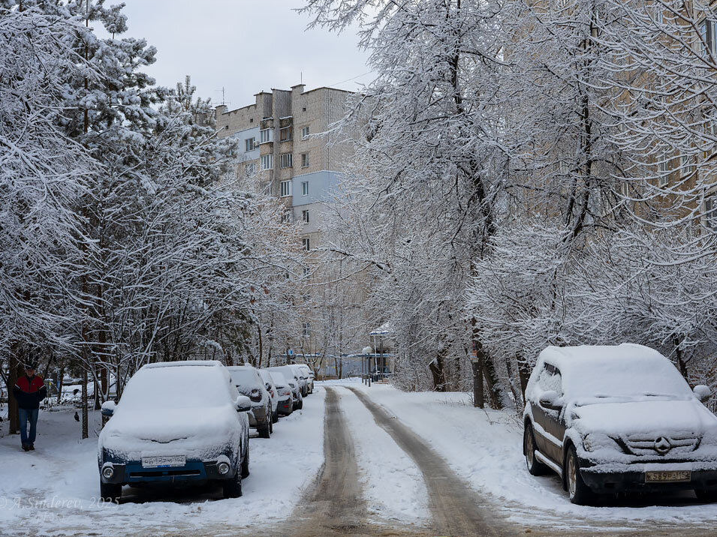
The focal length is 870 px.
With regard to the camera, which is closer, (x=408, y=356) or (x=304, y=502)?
(x=304, y=502)

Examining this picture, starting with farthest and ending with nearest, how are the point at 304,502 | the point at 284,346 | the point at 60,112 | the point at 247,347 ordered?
the point at 284,346
the point at 247,347
the point at 60,112
the point at 304,502

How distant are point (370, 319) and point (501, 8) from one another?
23634mm

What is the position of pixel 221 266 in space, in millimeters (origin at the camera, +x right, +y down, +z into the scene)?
(-3308, -46, 21117)

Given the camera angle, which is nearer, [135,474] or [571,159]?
[135,474]

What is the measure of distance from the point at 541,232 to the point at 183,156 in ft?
29.8

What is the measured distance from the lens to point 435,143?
20020mm

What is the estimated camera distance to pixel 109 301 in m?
18.2

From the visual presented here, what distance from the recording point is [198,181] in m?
28.2

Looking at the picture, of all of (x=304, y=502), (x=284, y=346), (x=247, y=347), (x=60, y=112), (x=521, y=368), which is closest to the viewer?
(x=304, y=502)

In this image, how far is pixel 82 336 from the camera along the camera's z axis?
17.6 meters

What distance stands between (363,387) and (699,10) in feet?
156

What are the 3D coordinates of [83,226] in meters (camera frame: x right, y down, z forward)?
(-5.80, -0.90, 18.40)

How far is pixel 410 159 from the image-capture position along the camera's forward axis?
804 inches

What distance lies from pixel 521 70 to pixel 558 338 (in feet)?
20.2

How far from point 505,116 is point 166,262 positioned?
844 cm

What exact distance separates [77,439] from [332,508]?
33.5 ft

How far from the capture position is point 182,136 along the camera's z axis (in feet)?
83.7

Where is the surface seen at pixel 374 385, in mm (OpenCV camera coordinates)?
(1122, 8304, 62099)

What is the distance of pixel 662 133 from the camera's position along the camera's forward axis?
11.2 m

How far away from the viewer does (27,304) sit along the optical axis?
45.8 ft

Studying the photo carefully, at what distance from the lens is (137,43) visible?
74.9ft

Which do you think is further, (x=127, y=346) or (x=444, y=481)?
(x=127, y=346)
